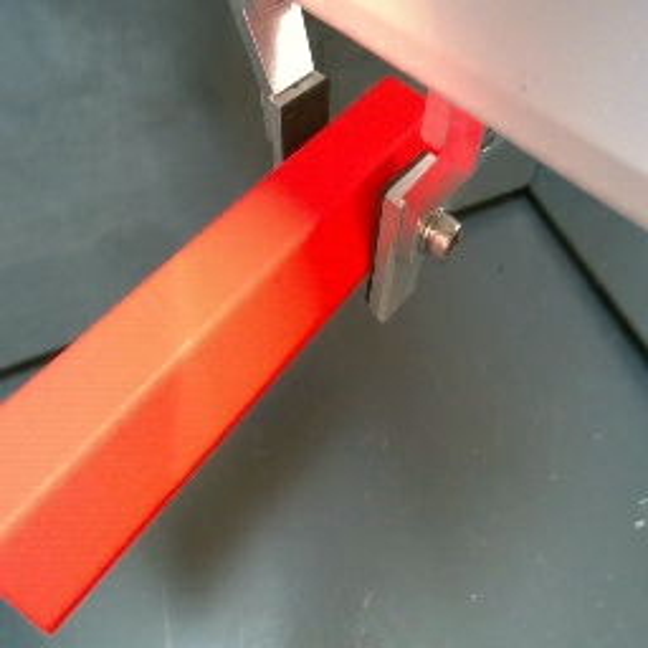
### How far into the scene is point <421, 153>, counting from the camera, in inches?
About 5 inches

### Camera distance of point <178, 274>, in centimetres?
About 11 centimetres

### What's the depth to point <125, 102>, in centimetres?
About 19 centimetres

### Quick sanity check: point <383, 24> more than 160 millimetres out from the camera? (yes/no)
No

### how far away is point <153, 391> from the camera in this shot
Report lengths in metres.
About 0.09 metres

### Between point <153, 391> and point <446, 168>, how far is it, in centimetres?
About 9 centimetres

